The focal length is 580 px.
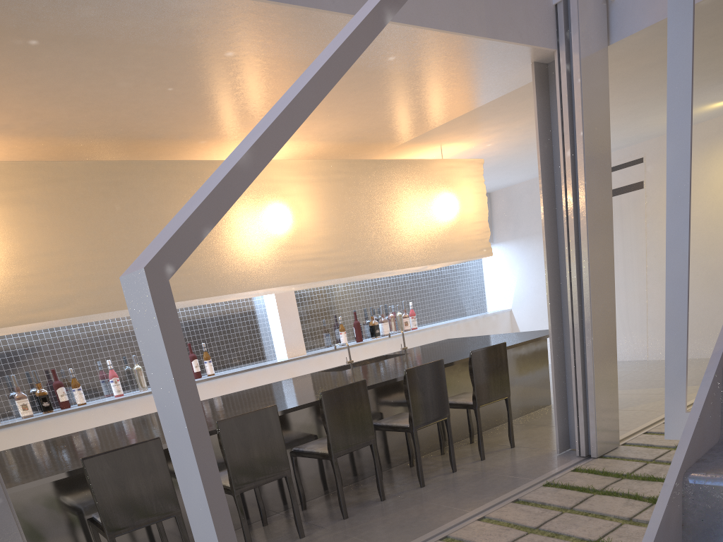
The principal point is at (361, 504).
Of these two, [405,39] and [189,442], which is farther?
[405,39]

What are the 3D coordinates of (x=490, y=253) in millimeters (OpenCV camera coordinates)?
(615, -1201, 2773)

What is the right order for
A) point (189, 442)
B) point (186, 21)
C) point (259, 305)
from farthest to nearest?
point (259, 305) > point (186, 21) > point (189, 442)

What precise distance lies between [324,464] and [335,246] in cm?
86

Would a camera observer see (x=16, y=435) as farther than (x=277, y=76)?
Yes

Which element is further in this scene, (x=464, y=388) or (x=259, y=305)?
(x=259, y=305)

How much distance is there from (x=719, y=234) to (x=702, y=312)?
0.41 m

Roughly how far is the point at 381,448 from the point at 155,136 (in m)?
1.26

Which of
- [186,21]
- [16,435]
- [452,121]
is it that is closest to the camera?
[186,21]

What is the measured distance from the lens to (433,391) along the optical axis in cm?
201

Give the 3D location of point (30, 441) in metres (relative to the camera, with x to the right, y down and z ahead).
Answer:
(-1.45, -0.28, 2.54)

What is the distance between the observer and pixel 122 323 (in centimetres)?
289

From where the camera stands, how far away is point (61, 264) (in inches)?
66.5

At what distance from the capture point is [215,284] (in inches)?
77.9

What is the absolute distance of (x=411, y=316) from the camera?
3892 mm

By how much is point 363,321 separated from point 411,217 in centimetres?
135

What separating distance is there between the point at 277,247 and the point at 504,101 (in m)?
0.96

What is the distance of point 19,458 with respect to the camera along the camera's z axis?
5.98 ft

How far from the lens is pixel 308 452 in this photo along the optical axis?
1900 mm

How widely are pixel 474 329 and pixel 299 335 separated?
4.64 feet

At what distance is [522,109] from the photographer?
2207 mm

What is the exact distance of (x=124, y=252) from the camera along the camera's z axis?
70.4 inches

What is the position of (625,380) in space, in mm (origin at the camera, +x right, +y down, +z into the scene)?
(1460, -689, 3216)
